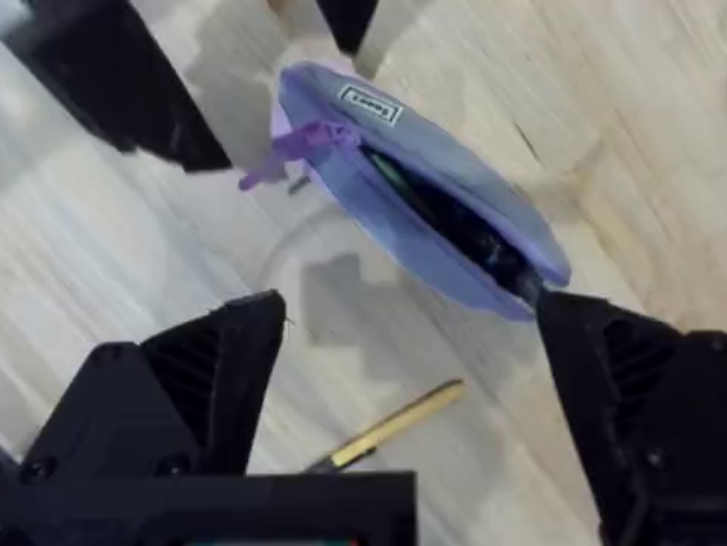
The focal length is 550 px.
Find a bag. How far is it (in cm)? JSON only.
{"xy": [435, 205], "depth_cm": 31.2}
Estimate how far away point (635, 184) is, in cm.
41.1
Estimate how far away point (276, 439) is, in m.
0.427
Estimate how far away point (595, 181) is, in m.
0.410
